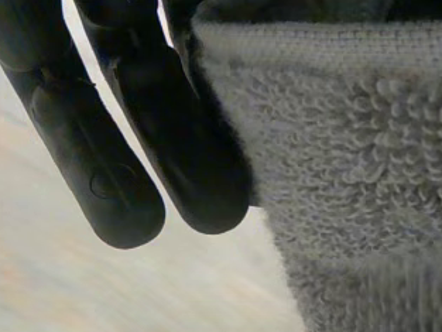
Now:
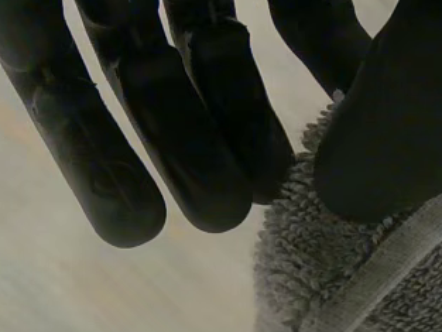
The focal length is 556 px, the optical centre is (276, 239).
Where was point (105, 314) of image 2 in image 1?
out of view
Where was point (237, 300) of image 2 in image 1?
out of view
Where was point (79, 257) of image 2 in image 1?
out of view
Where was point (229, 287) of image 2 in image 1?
out of view
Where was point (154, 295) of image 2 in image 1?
out of view
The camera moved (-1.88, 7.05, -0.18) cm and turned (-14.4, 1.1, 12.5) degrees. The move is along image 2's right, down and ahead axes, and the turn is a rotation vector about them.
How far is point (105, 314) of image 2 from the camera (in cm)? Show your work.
Match in image 1: out of view, so can't triangulate
Depth ≈ 50.7 cm
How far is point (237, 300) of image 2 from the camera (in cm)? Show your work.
Match in image 1: out of view, so can't triangulate
Depth ≈ 51.0 cm
